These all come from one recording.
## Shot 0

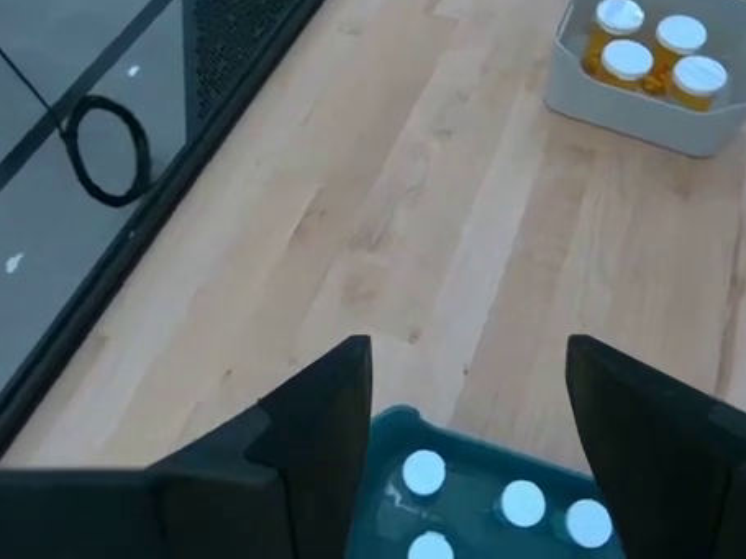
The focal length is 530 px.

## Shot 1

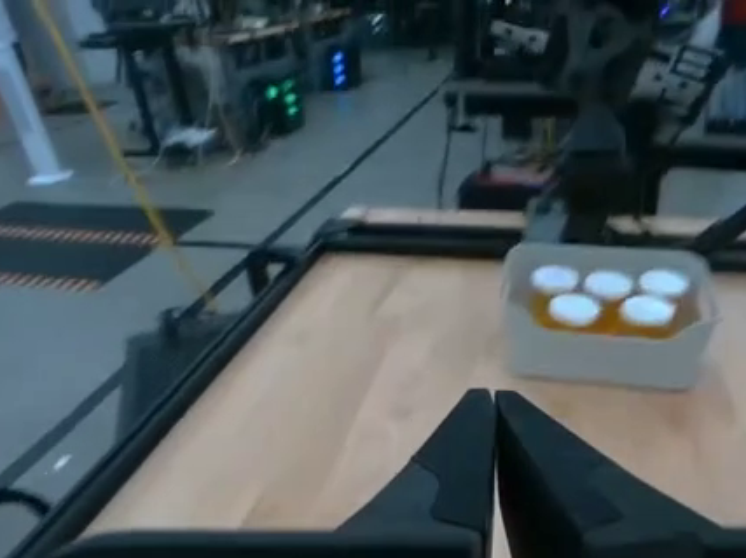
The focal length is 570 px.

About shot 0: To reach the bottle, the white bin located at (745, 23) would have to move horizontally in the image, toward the left.
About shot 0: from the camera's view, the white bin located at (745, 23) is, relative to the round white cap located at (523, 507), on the right.
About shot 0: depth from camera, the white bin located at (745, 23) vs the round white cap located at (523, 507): farther
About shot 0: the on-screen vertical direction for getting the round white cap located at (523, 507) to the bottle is up
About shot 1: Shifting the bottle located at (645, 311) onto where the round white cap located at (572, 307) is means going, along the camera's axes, 6.4 cm to the left, 0.3 cm up and 0.9 cm forward.
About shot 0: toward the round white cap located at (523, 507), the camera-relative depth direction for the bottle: closer
